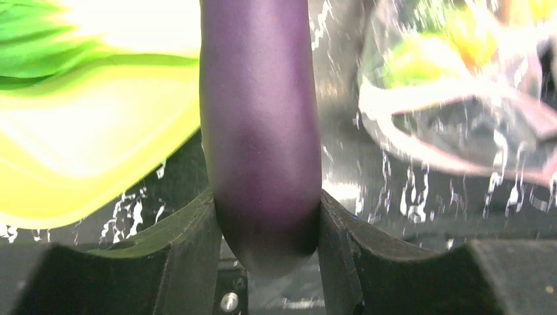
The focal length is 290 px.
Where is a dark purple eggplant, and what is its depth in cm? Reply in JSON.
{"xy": [260, 129], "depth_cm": 10.1}
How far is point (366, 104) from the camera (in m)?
0.22
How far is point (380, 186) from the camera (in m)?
0.36
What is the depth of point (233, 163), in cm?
10.6
